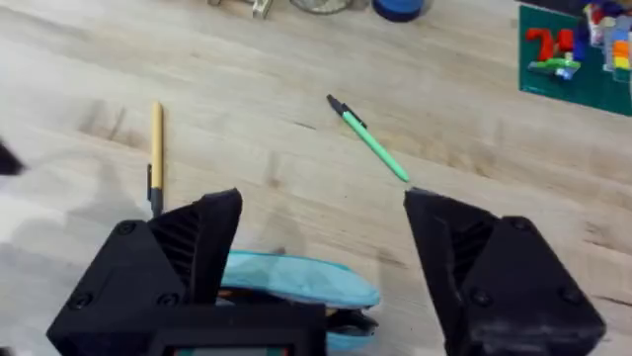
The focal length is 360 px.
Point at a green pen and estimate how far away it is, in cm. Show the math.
Location: (368, 140)
Opposite edges: (329, 95), (408, 180)
Size in the image = sqrt((408 - 329)**2 + (180 - 95)**2) = 116 px
Physical size ~ 14.6 cm
Distance = focal length * physical size / size in the image = 360 * 14.6 / 116 = 45.3 cm
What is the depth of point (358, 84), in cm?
47.6
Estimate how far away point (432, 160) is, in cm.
44.2
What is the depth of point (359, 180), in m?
0.425
